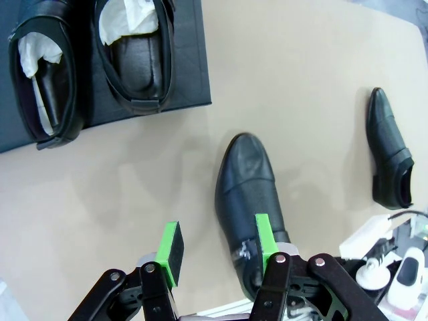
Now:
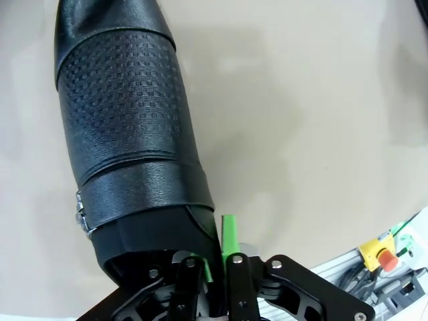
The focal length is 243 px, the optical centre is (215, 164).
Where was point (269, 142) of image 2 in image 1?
[294, 210]
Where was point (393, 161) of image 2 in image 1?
[346, 218]
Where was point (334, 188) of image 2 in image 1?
[318, 231]
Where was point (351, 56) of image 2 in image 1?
[330, 172]
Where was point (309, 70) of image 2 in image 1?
[313, 180]
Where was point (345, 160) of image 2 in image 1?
[323, 218]
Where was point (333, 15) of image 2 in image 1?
[325, 155]
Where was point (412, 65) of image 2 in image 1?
[359, 172]
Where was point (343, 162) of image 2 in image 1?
[322, 219]
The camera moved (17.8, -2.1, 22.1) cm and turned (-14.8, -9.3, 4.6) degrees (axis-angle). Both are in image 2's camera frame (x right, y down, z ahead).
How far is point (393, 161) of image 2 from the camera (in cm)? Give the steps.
Same point in image 1: (346, 218)
Lens distortion: too large to triangulate
Depth: about 21.7 cm
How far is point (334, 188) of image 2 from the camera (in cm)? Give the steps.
Same point in image 1: (318, 231)
Lens distortion: too large to triangulate
Depth: about 21.9 cm
